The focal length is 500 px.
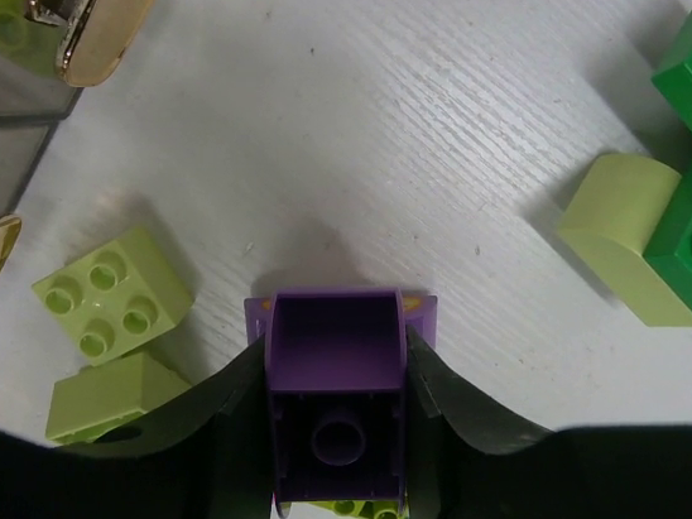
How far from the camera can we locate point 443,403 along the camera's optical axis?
0.282 feet

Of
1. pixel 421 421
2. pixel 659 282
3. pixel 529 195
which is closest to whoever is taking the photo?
pixel 421 421

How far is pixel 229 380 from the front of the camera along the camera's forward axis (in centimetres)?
10.1

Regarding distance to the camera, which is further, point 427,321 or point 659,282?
point 427,321

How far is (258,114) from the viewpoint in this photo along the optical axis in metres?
0.151

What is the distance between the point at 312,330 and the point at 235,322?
49 millimetres

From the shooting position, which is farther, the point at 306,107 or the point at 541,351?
the point at 541,351

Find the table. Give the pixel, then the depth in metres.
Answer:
(370, 118), 0.151 metres

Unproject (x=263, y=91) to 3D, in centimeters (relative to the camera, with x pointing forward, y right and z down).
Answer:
(14.9, -2.4, -5.0)

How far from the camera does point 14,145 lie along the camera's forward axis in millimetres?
136

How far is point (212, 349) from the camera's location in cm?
17.4

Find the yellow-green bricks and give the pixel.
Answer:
(111, 292)

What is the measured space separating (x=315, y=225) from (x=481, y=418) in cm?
9.6

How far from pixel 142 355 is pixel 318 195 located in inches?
2.88

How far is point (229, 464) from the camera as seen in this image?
8.2cm

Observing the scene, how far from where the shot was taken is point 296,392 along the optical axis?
0.113 metres

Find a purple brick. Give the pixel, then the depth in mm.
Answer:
[335,337], 129 mm

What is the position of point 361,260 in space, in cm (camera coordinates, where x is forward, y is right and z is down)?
(16.5, 0.5, 0.0)

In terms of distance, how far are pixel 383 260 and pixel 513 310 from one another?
4.9 cm

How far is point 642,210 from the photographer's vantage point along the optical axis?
13.5 cm
